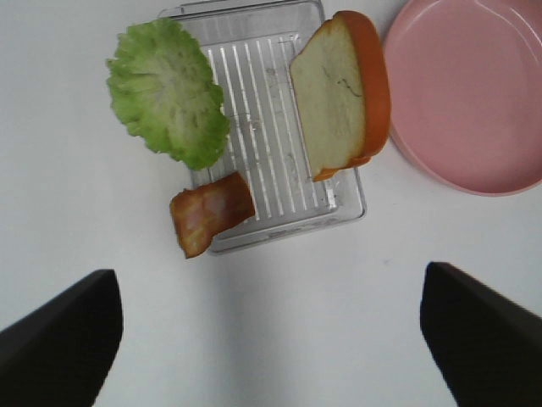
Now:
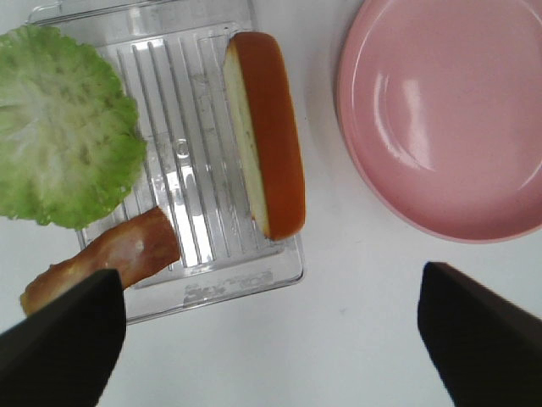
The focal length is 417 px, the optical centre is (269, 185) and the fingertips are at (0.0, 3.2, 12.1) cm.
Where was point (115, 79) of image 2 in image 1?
[210, 70]
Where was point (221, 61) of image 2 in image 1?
[289, 59]
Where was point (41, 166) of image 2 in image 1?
[171, 119]
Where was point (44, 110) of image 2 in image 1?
[172, 80]
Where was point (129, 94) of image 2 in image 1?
[217, 83]
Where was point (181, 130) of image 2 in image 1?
[256, 111]
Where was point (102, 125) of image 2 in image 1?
[204, 100]
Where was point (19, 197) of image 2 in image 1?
[159, 139]
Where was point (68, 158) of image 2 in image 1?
[186, 119]
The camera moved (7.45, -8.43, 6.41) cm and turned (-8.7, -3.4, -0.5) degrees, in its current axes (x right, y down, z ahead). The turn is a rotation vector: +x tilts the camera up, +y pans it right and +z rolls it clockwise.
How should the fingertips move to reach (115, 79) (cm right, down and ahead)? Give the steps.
Same point in image 1: (210, 70)
Lens distortion: small
With the camera's turn undone = (210, 70) rotated by (8.7, 3.4, 0.5) degrees = (234, -1)
Parallax in x = 234 - 115 = 119 px
Pixels from centre = 234 - 269 = -35 px
Depth = (focal length · move right - pixels from centre · move ahead) / parallax = (417 · 7.45 - (-35) · 6.41) / 119 = (3106.65 - (-224.35)) / 119 = 3331 / 119 = 28.0 cm
Right of the camera ≈ -10.2 cm
Down from the camera ≈ -7.0 cm
Offset = (right, down, depth) - fingertips = (-10.2, -7.0, 28.0) - (0.0, 3.2, 12.1) = (-10.2, -10.2, 15.9) cm
Would closing now pinch that exact spot? no
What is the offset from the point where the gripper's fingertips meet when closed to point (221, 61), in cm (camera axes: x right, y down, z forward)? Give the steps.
Same point in image 1: (289, 59)
Lens distortion: small
With the camera's turn undone = (289, 59) rotated by (8.7, 3.4, 0.5) degrees = (317, -15)
Parallax in x = 317 - 221 = 96 px
Pixels from centre = 317 - 269 = 48 px
Depth = (focal length · move right - pixels from centre · move ahead) / parallax = (417 · 7.45 - 48 · 6.41) / 96 = (3106.65 - 307.68) / 96 = 2798.97 / 96 = 29.2 cm
Right of the camera = (x - centre x) · depth / focal length = (221 - 269) · 29.2 / 417 = -3.4 cm
Down from the camera = (y - centre y) · depth / focal length = (61 - 185) · 29.2 / 417 = -8.7 cm
Offset = (right, down, depth) - fingertips = (-3.4, -8.7, 29.2) - (0.0, 3.2, 12.1) = (-3.4, -11.9, 17.1) cm
Would closing now pinch that exact spot? no
